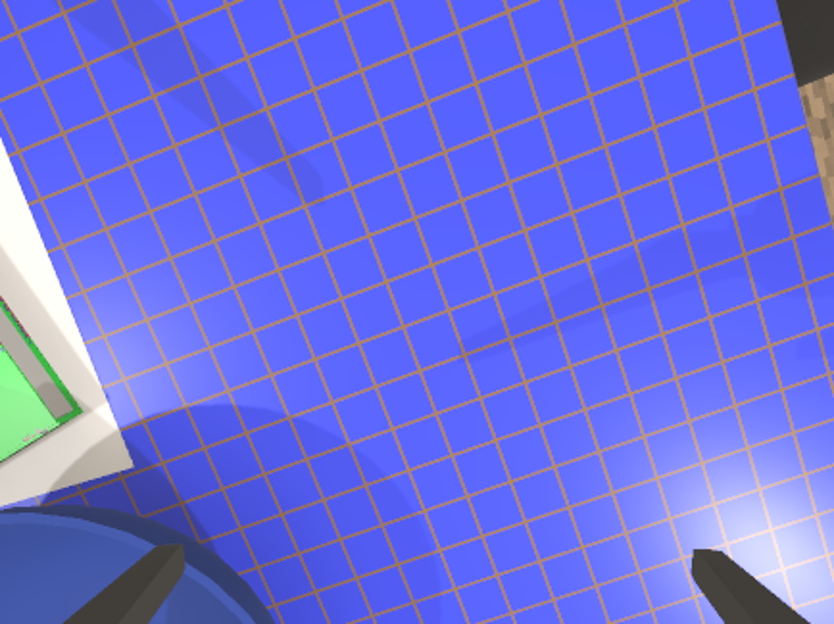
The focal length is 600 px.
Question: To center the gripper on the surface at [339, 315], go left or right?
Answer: left

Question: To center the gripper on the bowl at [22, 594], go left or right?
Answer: left

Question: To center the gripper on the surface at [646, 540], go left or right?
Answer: right

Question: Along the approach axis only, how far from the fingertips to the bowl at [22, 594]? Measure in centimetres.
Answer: ~8.0 centimetres

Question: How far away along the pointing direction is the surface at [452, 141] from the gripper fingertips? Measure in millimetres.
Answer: ~95 millimetres

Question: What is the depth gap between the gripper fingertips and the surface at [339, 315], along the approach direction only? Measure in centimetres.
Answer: ~9.3 centimetres

